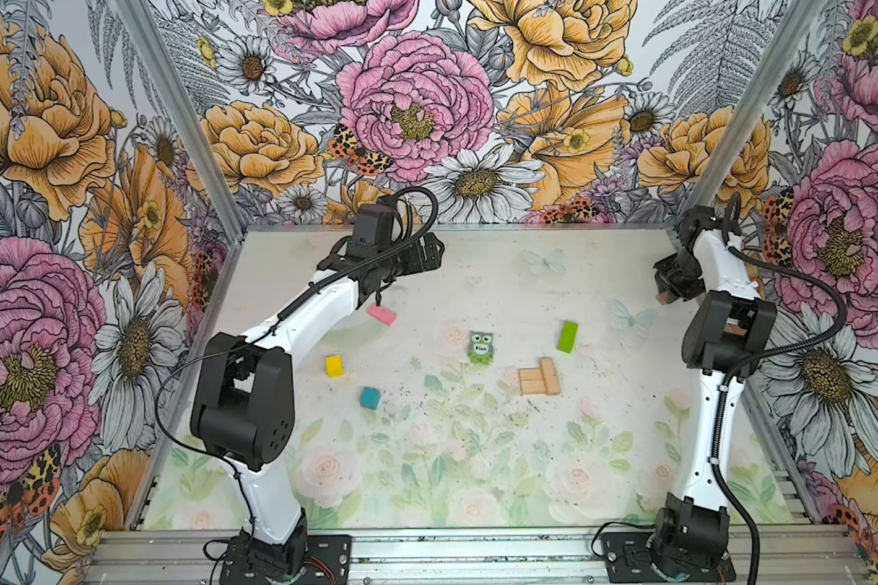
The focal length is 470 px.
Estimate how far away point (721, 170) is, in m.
1.114
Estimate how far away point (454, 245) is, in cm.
121.9
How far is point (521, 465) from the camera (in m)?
0.853
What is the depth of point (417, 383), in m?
0.963
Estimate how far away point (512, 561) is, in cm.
77.0
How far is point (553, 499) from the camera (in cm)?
81.6
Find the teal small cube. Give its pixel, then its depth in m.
(369, 398), 0.934 m
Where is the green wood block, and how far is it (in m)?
(568, 330), 1.015 m
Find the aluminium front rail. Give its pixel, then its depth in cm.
(393, 581), 74.3 cm
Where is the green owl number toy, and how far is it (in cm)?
(480, 348), 98.6 cm
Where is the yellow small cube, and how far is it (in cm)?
(334, 363), 97.0 cm
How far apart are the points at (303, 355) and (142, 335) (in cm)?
51.5
